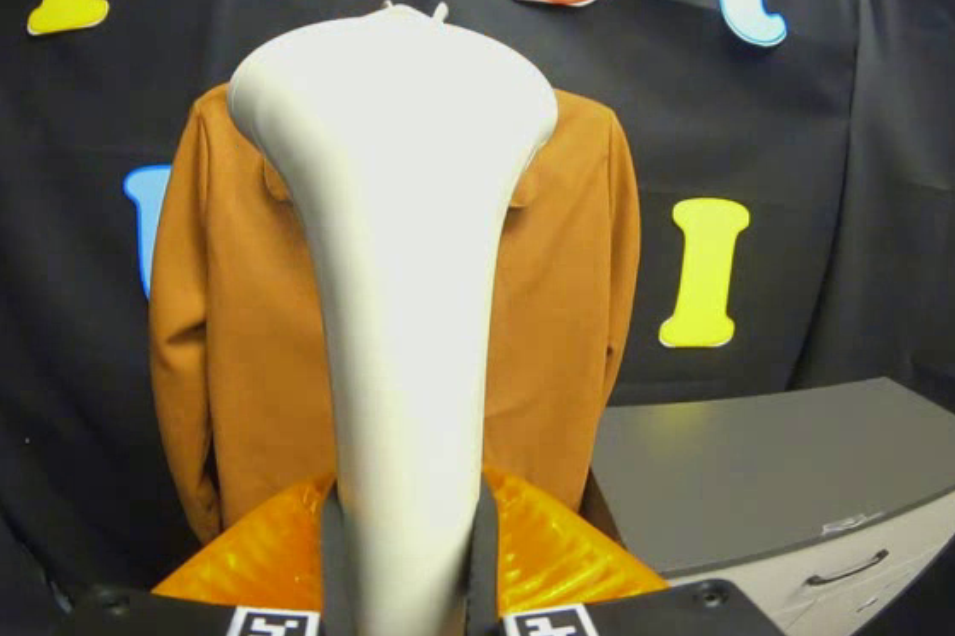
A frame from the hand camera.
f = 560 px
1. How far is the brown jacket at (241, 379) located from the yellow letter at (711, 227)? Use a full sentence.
The yellow letter at (711, 227) lies at a distance from the brown jacket at (241, 379) of about 816 mm.
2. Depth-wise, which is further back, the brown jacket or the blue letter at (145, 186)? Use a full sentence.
Given the brown jacket and the blue letter at (145, 186), the farther one from the lens is the blue letter.
